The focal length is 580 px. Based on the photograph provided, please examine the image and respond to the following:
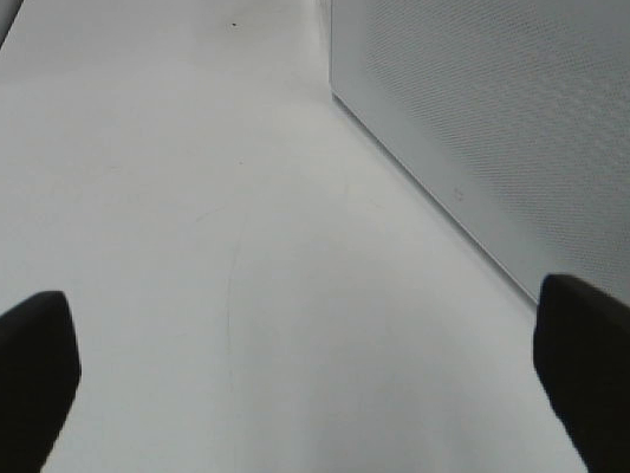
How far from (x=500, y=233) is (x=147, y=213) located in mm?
266

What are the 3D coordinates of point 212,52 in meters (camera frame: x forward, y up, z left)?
(0.589, 0.189, 0.106)

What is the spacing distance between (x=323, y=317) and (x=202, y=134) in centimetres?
21.3

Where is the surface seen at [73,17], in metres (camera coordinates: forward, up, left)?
(0.633, 0.243, 0.267)

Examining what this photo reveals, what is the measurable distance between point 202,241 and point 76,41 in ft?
1.027

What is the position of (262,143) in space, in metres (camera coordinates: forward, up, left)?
(0.506, 0.081, 0.046)

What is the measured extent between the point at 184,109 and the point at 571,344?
1.567ft

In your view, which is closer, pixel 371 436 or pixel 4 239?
pixel 371 436

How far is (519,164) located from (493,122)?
30 mm

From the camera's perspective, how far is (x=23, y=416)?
10.2 cm

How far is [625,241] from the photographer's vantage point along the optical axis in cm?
30.0

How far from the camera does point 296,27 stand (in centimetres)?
61.4

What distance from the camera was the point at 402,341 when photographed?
0.391 meters

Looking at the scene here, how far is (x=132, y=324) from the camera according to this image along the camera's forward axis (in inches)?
15.79

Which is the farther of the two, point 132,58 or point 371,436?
point 132,58

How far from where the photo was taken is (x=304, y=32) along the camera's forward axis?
0.608 meters

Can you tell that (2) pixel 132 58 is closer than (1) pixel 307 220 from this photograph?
No

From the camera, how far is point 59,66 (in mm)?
578

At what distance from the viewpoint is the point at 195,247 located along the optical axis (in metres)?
0.439

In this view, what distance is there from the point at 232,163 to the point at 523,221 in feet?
0.791

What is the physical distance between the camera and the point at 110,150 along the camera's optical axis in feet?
1.652

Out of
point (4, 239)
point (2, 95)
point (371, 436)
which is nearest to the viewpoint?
point (371, 436)

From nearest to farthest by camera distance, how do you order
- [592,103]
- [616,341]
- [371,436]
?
[616,341]
[592,103]
[371,436]
